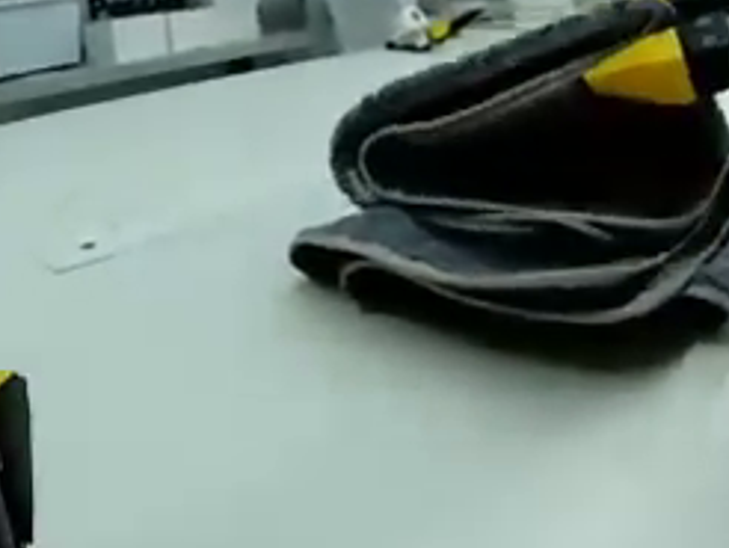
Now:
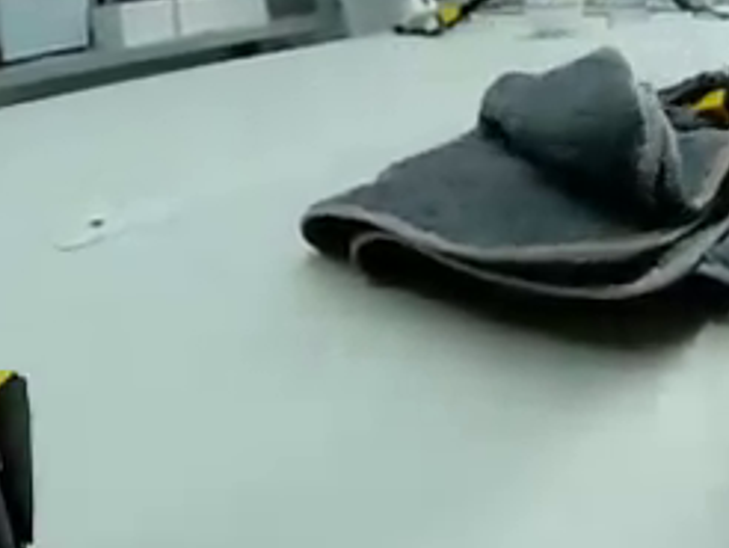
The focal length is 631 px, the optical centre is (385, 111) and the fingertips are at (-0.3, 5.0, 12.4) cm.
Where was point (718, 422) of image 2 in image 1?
[708, 440]
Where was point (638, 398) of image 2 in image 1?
[628, 419]
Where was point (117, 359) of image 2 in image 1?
[111, 380]
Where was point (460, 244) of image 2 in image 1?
[448, 272]
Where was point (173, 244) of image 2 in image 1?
[165, 266]
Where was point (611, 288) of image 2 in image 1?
[600, 313]
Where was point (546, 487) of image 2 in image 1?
[535, 508]
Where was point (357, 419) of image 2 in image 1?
[347, 443]
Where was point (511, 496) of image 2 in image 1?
[500, 517]
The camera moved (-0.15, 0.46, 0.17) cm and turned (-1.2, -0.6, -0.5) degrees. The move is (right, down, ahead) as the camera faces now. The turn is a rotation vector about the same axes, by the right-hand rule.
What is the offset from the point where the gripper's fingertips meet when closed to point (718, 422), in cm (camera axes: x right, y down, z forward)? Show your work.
Same point in image 1: (708, 440)
Lens distortion: too large to triangulate
Depth by eye ~ 15.7 cm
Right of the camera ~ 10.2 cm
Down from the camera ~ 9.6 cm
From the fingertips = (right, down, depth) - fingertips = (10.2, 9.6, 15.7) - (-0.3, 5.0, 12.4) = (10.5, 4.6, 3.3) cm
Between the fingers? no
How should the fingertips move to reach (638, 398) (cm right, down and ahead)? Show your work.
Same point in image 1: (628, 419)
Lens distortion: too large to triangulate
Depth by eye ~ 17.7 cm
Right of the camera ~ 8.2 cm
Down from the camera ~ 9.3 cm
From the fingertips = (right, down, depth) - fingertips = (8.2, 9.3, 17.7) - (-0.3, 5.0, 12.4) = (8.5, 4.3, 5.3) cm
Between the fingers? no
